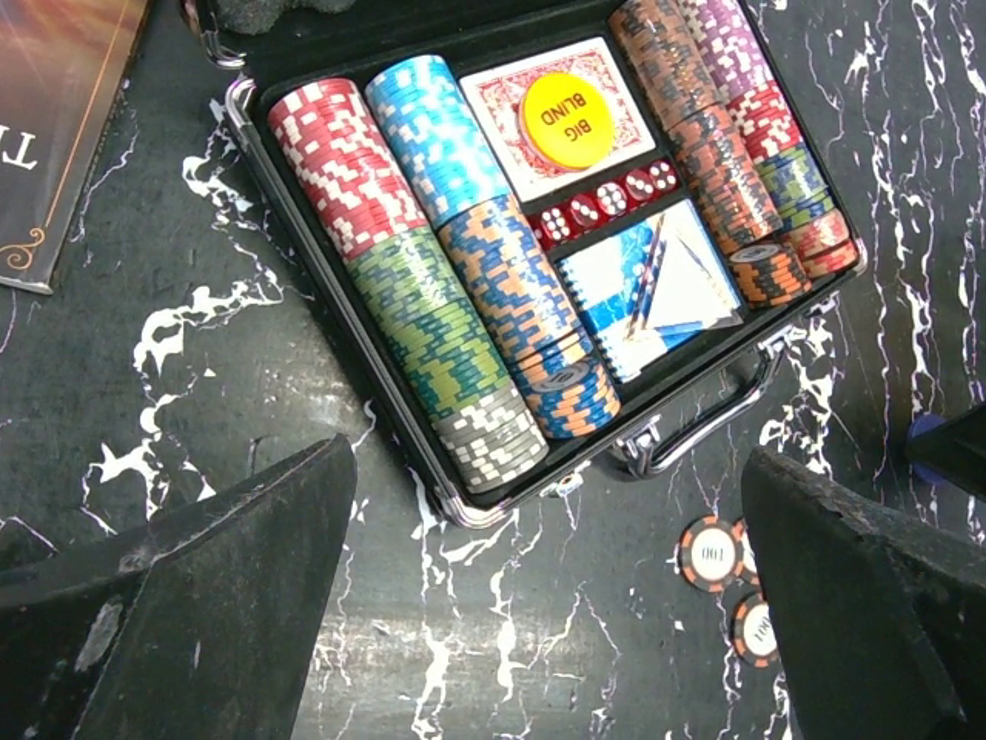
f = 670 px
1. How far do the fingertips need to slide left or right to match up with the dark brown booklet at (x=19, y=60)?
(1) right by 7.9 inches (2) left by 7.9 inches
(2)
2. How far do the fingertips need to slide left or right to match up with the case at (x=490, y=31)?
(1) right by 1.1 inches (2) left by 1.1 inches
(2)
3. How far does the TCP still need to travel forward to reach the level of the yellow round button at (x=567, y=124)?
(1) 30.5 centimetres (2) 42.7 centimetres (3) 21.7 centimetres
(3)
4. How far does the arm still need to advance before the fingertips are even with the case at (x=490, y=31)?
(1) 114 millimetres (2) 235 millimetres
(2)
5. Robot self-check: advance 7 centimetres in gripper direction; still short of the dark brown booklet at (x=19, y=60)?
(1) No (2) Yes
(2)
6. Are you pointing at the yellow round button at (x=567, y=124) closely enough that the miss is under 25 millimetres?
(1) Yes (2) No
(2)
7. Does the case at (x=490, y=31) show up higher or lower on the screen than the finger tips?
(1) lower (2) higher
(2)
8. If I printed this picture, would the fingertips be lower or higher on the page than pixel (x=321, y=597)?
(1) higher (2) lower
(1)
